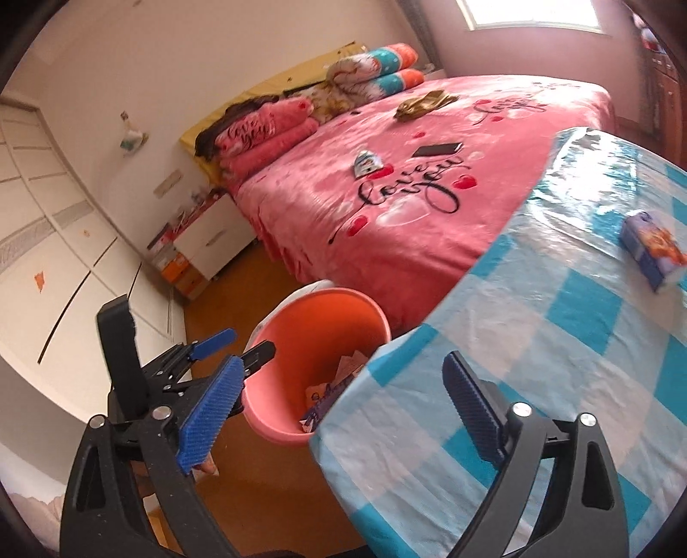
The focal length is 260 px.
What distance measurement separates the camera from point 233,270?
5.773 feet

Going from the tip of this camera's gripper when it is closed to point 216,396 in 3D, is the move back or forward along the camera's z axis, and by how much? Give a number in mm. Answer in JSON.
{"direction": "back", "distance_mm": 44}

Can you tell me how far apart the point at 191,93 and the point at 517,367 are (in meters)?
2.333

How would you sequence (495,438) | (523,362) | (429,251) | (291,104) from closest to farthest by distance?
(495,438)
(523,362)
(429,251)
(291,104)

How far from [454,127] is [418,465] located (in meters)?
0.879

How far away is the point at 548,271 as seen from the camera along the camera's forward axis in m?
0.164

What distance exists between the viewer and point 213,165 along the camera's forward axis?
1.575 m

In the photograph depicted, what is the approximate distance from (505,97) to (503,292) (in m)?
1.080

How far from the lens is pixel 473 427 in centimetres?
7.7

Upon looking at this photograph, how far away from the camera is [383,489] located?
12.5 cm

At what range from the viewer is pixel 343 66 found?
145.2cm

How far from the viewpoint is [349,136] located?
3.642 ft

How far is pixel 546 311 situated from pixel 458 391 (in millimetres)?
115

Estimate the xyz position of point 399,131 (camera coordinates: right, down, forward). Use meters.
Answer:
(0.198, -0.566, 0.852)

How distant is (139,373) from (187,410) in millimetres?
114

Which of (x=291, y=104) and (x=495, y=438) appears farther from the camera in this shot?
(x=291, y=104)

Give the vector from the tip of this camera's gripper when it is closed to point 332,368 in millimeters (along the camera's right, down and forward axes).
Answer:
(-26, 122, 355)

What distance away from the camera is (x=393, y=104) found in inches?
49.37

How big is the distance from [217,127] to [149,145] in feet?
2.243

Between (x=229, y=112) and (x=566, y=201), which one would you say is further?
(x=229, y=112)

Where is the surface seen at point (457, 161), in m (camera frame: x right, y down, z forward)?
(0.260, -0.286, 0.529)

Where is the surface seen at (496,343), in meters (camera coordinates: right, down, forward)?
(0.101, 0.040, 0.155)

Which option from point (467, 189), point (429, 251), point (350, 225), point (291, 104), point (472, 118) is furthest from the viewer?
point (291, 104)

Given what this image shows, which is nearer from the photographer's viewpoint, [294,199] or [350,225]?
[350,225]

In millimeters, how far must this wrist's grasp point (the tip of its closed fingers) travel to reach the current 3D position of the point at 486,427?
76

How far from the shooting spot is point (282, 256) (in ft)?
3.413

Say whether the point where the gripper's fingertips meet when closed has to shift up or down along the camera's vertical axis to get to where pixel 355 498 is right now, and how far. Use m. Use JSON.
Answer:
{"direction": "down", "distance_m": 0.097}
